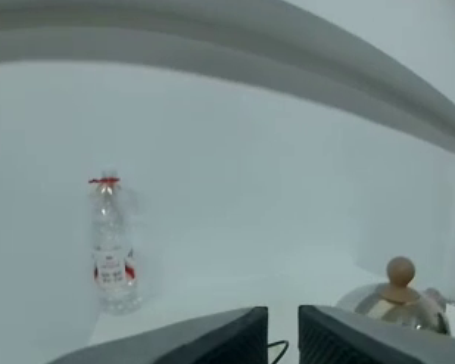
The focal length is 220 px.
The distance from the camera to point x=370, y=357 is 4.9 cm.
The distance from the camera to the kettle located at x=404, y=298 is 11.7 cm.
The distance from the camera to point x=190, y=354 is 6.4 cm.
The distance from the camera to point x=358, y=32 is 47.6 cm.
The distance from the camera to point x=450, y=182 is 87.2 cm.
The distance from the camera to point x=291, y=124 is 61.3 cm.
